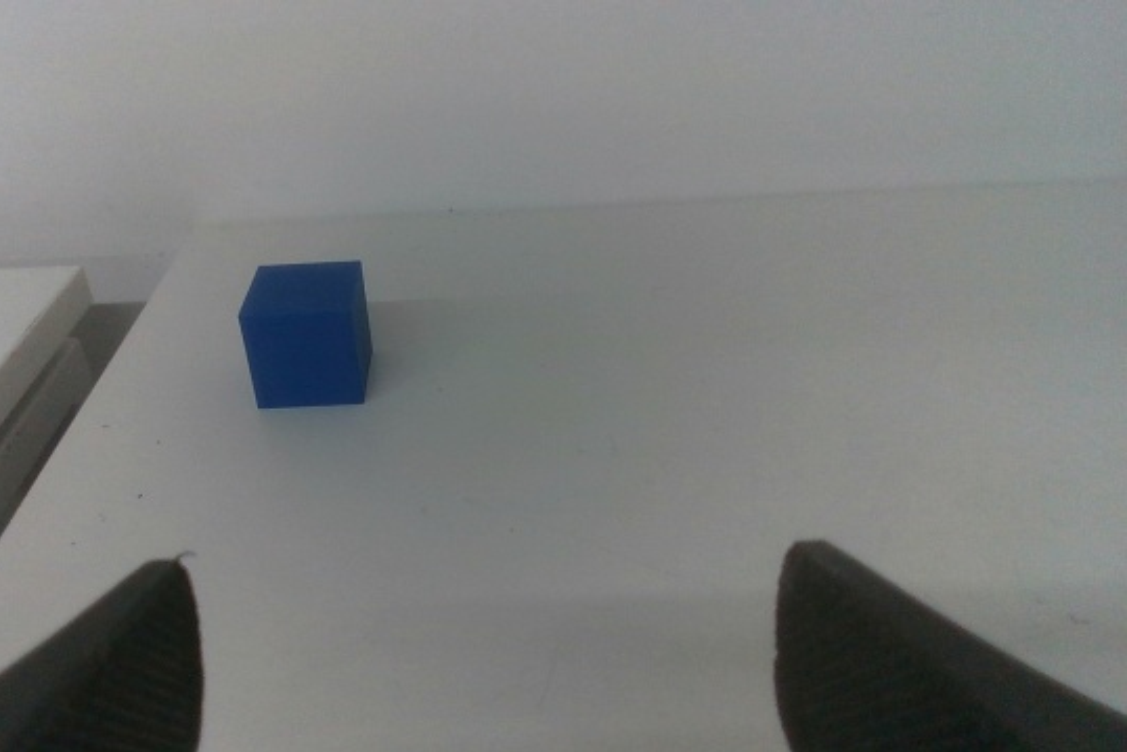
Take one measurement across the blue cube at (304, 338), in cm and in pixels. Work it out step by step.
Real size ≈ 6.7 cm
Edge pixels: (301, 265), (308, 405)
Size in pixels = sqrt((308 - 301)^2 + (405 - 265)^2) = 140 px
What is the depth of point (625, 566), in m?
0.34
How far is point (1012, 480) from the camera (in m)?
0.37
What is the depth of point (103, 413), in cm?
44.5
